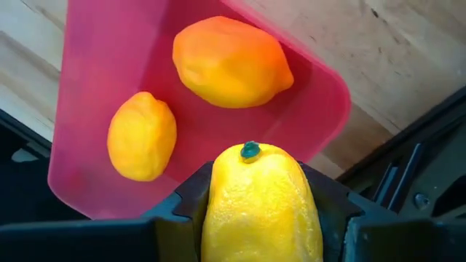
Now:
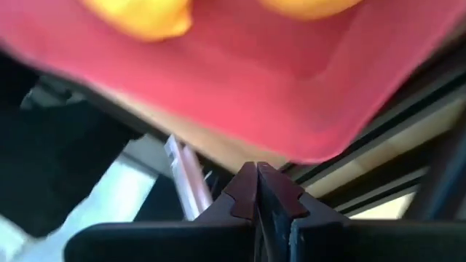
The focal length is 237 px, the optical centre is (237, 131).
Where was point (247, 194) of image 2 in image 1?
on the gripper
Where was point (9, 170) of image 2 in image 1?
out of view
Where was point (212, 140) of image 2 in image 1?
hidden
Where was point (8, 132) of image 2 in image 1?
out of view
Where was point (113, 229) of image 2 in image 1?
on the gripper
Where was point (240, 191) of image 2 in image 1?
on the gripper
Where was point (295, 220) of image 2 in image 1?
on the gripper
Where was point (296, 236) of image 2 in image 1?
on the gripper
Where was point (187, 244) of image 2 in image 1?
on the gripper
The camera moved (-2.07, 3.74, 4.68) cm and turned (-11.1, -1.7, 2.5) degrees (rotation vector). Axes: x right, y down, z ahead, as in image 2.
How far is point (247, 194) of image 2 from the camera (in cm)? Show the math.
In image 1: it moves with the camera, so can't triangulate
Depth ≈ 7.1 cm
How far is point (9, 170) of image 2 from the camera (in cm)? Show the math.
In image 1: out of view, so can't triangulate
Depth ≈ 53.3 cm
